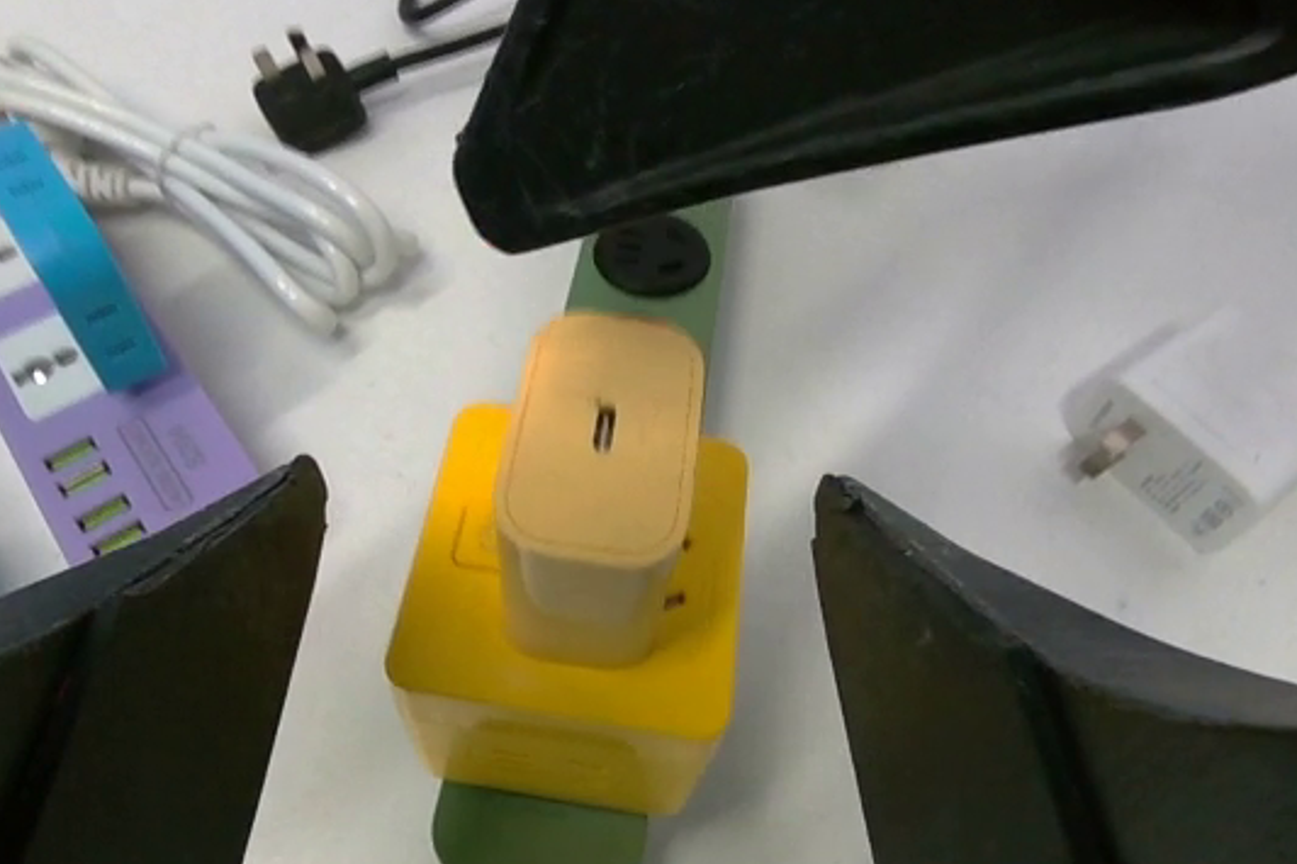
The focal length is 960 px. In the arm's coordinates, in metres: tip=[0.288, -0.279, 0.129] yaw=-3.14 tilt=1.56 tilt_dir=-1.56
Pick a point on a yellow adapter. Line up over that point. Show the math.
Yellow adapter: at (563, 716)
Where the gripper would land: (567, 494)
Gap right in the image ~ 0.001 m
Gap up in the image ~ -0.026 m
Image right, in the arm's axes = (cos(yaw), sin(yaw)) = (cos(-3.14), sin(-3.14)) = (-1.000, -0.002)
Image up, in the arm's axes = (-sin(yaw), cos(yaw)) = (0.002, -1.000)
Move = gap right * image right + gap up * image up = 0.001 * (-1.000, -0.002) + (-0.026) * (0.002, -1.000) = (-0.001, 0.026) m
New position = tip + move = (0.288, -0.279) + (-0.001, 0.026) = (0.287, -0.253) m
Distance to move = sqrt((-0.001)**2 + 0.026**2) = 0.026 m
Already lined up (within 0.02 m)? 0.026 >= 0.02, so no
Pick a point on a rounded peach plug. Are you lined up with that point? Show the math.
Rounded peach plug: at (597, 451)
Where the gripper would land: (567, 494)
Gap right in the image ~ 0.004 m
Gap up in the image ~ -0.002 m
Image right, in the arm's axes = (cos(yaw), sin(yaw)) = (cos(-3.14), sin(-3.14)) = (-1.000, -0.002)
Image up, in the arm's axes = (-sin(yaw), cos(yaw)) = (0.002, -1.000)
Move = gap right * image right + gap up * image up = 0.004 * (-1.000, -0.002) + (-0.002) * (0.002, -1.000) = (-0.004, 0.002) m
New position = tip + move = (0.288, -0.279) + (-0.004, 0.002) = (0.284, -0.277) m
Distance to move = sqrt((-0.004)**2 + 0.002**2) = 0.004 m
Lined up (within 0.02 m)? 0.004 < 0.02, so yes
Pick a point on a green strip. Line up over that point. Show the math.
Green strip: at (538, 862)
Where the gripper would land: (567, 494)
Gap right in the image ~ -0.003 m
Gap up in the image ~ -0.035 m
Image right, in the arm's axes = (cos(yaw), sin(yaw)) = (cos(-3.14), sin(-3.14)) = (-1.000, -0.002)
Image up, in the arm's axes = (-sin(yaw), cos(yaw)) = (0.002, -1.000)
Move = gap right * image right + gap up * image up = -0.003 * (-1.000, -0.002) + (-0.035) * (0.002, -1.000) = (0.003, 0.035) m
New position = tip + move = (0.288, -0.279) + (0.003, 0.035) = (0.291, -0.244) m
Distance to move = sqrt(0.003**2 + 0.035**2) = 0.035 m
Already lined up (within 0.02 m)? 0.035 >= 0.02, so no
